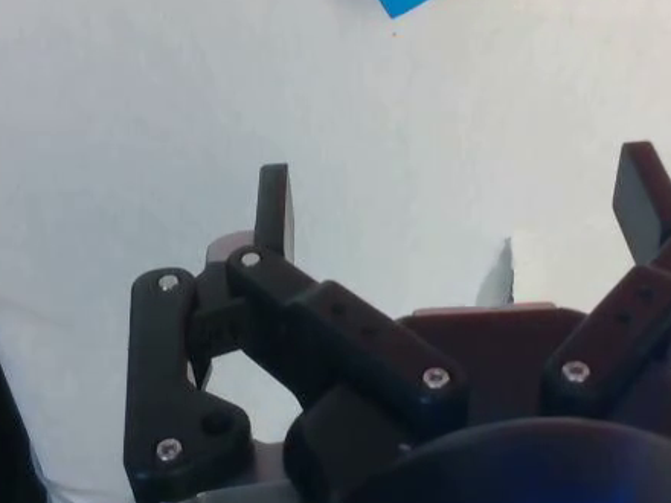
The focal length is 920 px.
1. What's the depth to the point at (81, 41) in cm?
53.0 centimetres
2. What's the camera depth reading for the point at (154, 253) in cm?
63.2 centimetres
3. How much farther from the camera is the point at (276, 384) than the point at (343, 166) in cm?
13.5 centimetres
